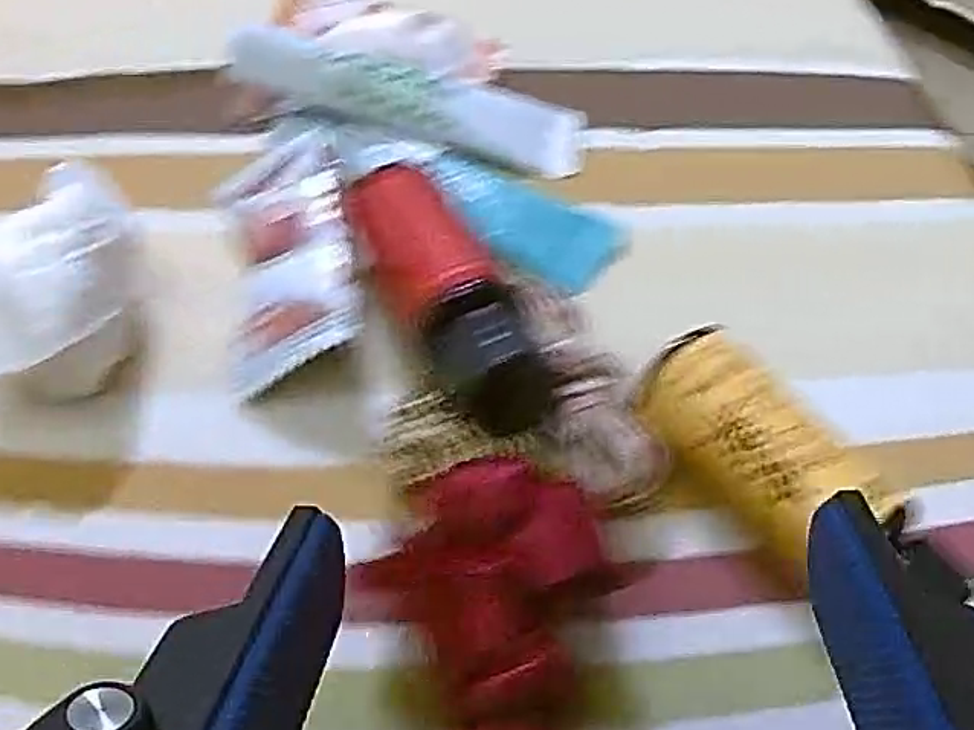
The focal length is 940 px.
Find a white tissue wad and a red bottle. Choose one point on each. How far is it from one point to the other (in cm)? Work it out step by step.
White tissue wad: pixel (48, 280), depth ≈ 15.8 cm
Red bottle: pixel (438, 280), depth ≈ 17.2 cm
Gap across the image ≈ 7.5 cm
Depth gap = 17.2 - 15.8 = 1.4 cm
Straight-line distance = √(gap across the image² + depth gap²) = √(7.5² + 1.4²) = 7.6 cm
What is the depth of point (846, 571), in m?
0.10
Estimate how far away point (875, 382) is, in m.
0.20
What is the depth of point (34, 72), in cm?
26.0
